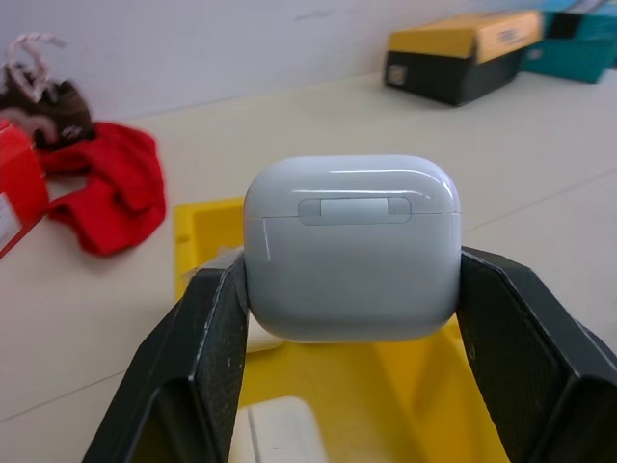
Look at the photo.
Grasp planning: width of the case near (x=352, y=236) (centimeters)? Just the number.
5.0
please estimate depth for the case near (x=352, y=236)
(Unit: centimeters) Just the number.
8.6
